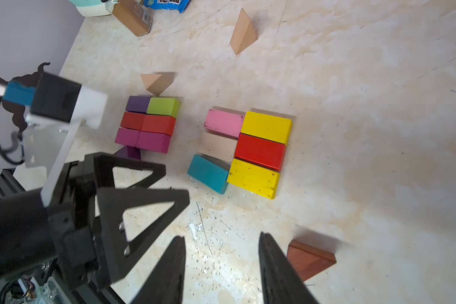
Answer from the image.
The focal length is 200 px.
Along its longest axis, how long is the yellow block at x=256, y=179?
Roughly 0.062 metres.
